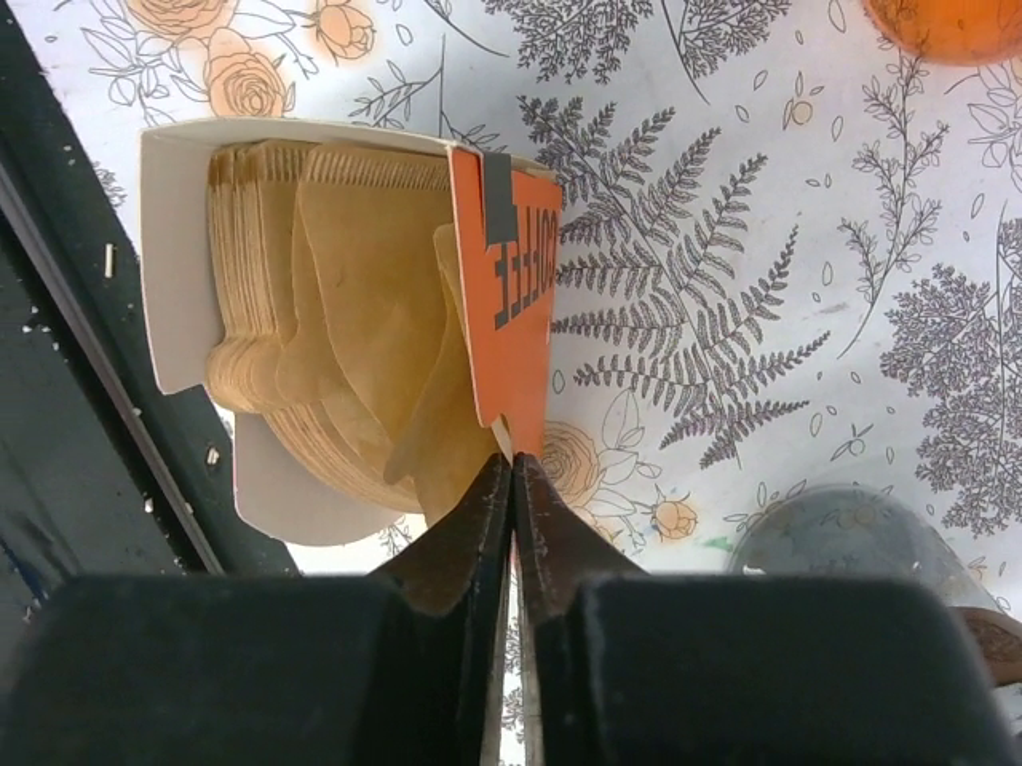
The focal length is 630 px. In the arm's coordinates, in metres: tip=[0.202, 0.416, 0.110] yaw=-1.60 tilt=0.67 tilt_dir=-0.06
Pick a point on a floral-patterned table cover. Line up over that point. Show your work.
Floral-patterned table cover: at (789, 294)
Going straight down, the gripper lands at: (506, 391)
Gap right in the image ≈ 0.108 m
Gap up in the image ≈ 0.036 m
Image right, in the arm's axes = (cos(yaw), sin(yaw)) = (cos(-1.60), sin(-1.60)) = (-0.029, -1.000)
Image up, in the arm's axes = (-sin(yaw), cos(yaw)) = (1.000, -0.029)
Move = gap right * image right + gap up * image up = 0.108 * (-0.029, -1.000) + 0.036 * (1.000, -0.029) = (0.033, -0.109) m
Goal = tip + move = (0.202, 0.416) + (0.033, -0.109) = (0.235, 0.307) m
Length of the move = sqrt(0.033^2 + (-0.109)^2) = 0.114 m
Lined up already (within 0.02 m)? 0.114 >= 0.02, so no
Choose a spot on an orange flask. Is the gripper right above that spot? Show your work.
Orange flask: at (966, 32)
Going straight down, the gripper lands at: (506, 391)
Gap right in the image ≈ 0.161 m
Gap up in the image ≈ 0.126 m
Image right, in the arm's axes = (cos(yaw), sin(yaw)) = (cos(-1.60), sin(-1.60)) = (-0.029, -1.000)
Image up, in the arm's axes = (-sin(yaw), cos(yaw)) = (1.000, -0.029)
Move = gap right * image right + gap up * image up = 0.161 * (-0.029, -1.000) + 0.126 * (1.000, -0.029) = (0.121, -0.165) m
Goal = tip + move = (0.202, 0.416) + (0.121, -0.165) = (0.323, 0.251) m
Length of the move = sqrt(0.121^2 + (-0.165)^2) = 0.205 m
Lined up (within 0.02 m)? 0.205 >= 0.02, so no
